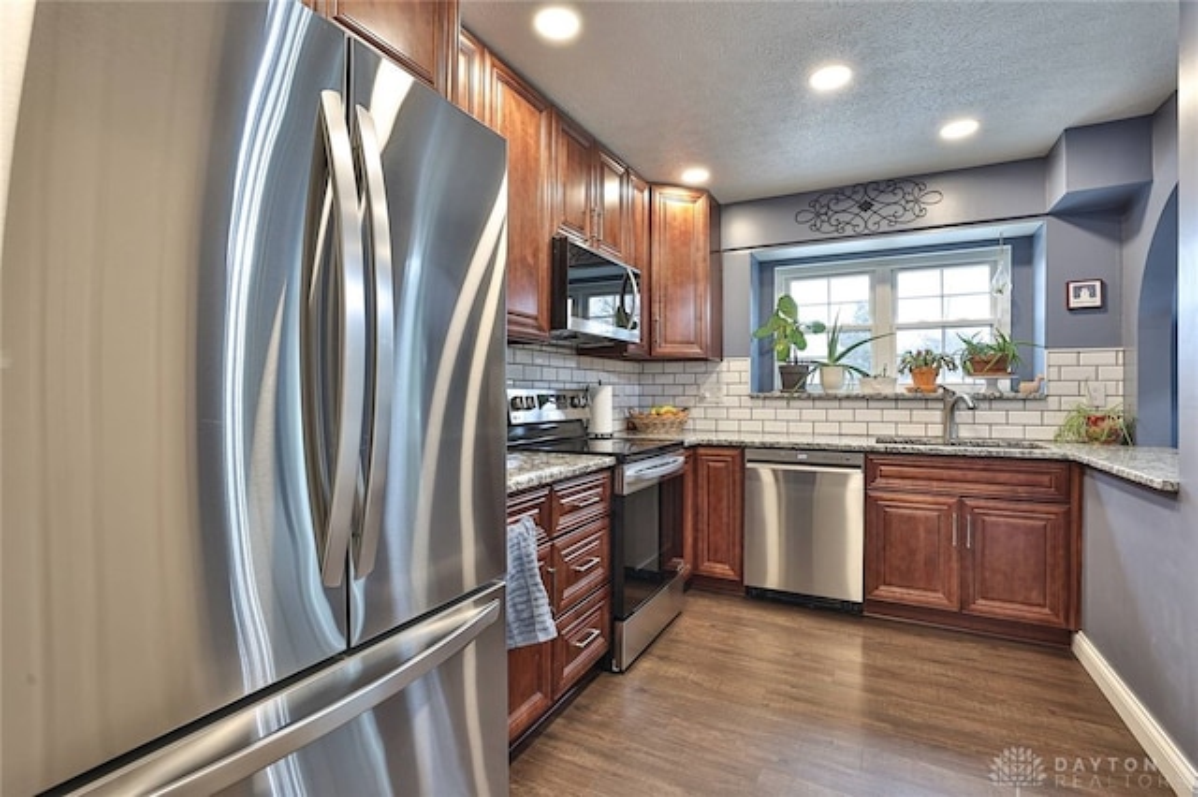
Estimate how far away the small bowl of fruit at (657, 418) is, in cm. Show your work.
Opposite edges: (626, 421), (687, 420)
Physical span ≈ 37.9 cm
Span in pixels = sqrt((687 - 626)^2 + (421 - 420)^2) = 61 px
Focal length ≈ 590 px
Depth = focal length * physical span / span in pixels = 590 * 37.9 / 61 = 366.6 cm
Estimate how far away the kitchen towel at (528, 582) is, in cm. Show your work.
Opposite edges: (510, 523), (533, 644)
Physical span ≈ 34.5 cm
Span in pixels = sqrt((533 - 510)^2 + (644 - 523)^2) = 123 px
Depth = focal length * physical span / span in pixels = 590 * 34.5 / 123 = 165.5 cm
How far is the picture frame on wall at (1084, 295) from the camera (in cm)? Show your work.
Opposite edges: (1065, 295), (1104, 295)
Physical span ≈ 19.8 cm
Span in pixels = 1104 - 1065 = 39 px
Depth = focal length * physical span / span in pixels = 590 * 19.8 / 39 = 299.5 cm
